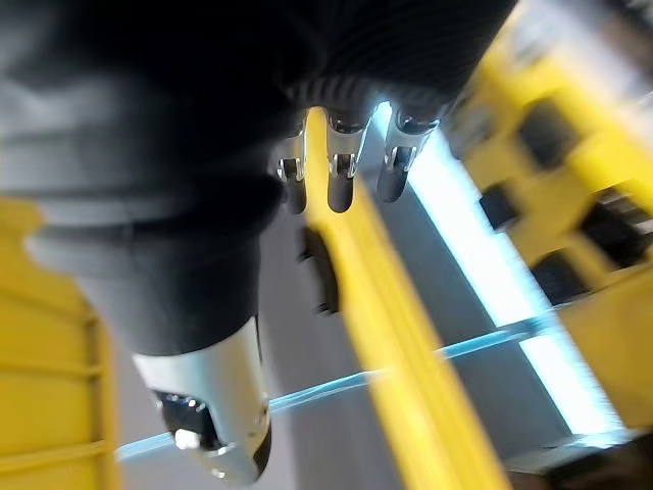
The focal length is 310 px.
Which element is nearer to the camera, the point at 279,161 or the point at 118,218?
the point at 118,218

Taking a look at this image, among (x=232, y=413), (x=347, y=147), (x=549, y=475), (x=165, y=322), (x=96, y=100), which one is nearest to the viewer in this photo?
(x=96, y=100)

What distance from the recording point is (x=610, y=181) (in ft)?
1.559

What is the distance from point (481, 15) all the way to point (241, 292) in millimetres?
80

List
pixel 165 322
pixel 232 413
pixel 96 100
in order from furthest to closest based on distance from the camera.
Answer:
pixel 232 413 → pixel 165 322 → pixel 96 100

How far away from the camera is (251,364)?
92 mm

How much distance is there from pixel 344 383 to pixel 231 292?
3.341 feet

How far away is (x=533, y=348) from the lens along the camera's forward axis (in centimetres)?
91.5

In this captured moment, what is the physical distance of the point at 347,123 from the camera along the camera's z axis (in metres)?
0.132

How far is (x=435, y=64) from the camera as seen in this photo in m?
0.071

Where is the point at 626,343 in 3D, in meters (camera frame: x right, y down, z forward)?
(0.523, 0.145, 0.516)

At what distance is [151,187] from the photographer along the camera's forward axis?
51 mm

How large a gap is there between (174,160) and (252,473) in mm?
111

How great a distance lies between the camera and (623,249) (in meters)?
0.481

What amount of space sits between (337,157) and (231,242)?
105 mm

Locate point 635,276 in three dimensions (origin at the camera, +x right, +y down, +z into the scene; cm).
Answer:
(49.3, 2.8, 47.4)

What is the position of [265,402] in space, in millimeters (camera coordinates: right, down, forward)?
(-18, 50, 106)

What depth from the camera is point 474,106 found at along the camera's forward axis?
2.332 feet

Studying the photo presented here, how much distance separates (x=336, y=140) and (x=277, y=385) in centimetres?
100.8

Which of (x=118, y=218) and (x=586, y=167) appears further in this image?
(x=586, y=167)

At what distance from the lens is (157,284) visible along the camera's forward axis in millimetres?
62

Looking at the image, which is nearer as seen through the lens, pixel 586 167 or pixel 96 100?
pixel 96 100

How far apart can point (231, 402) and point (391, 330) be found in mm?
366
